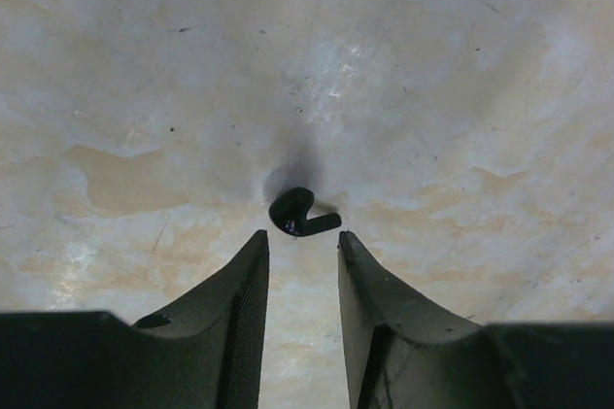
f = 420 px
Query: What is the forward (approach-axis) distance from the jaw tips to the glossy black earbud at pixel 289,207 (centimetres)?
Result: Roughly 1.5 centimetres
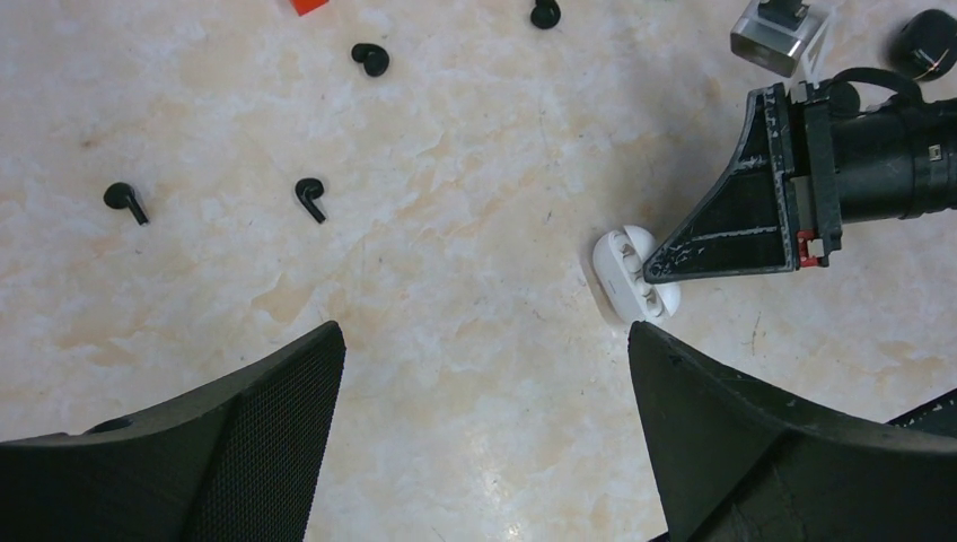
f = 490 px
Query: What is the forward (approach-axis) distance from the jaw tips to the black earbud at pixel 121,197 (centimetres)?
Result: Roughly 15.8 centimetres
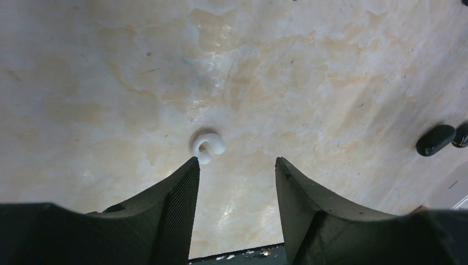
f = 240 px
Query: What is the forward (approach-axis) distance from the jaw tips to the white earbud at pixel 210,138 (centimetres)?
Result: Roughly 4.2 centimetres
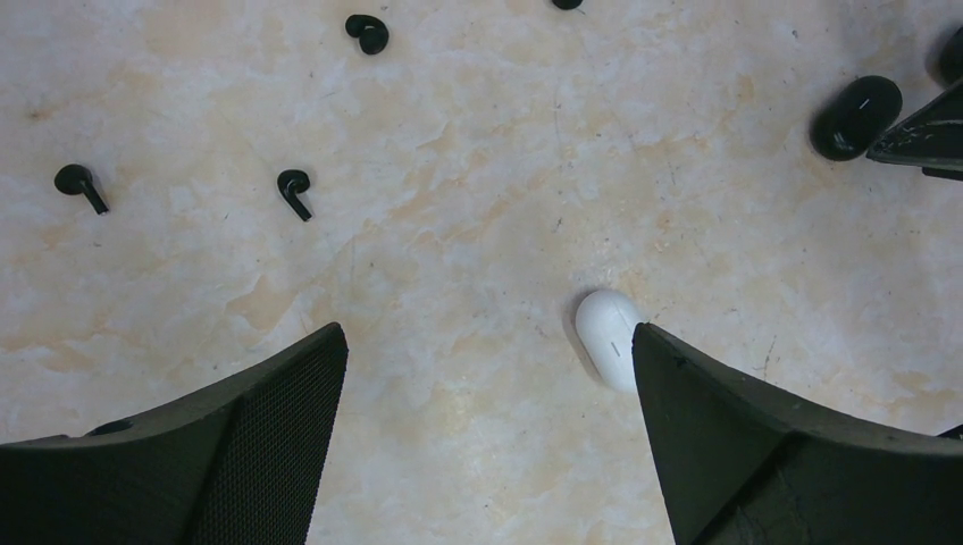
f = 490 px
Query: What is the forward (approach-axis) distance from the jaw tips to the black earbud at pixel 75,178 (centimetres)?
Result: Roughly 13.7 centimetres
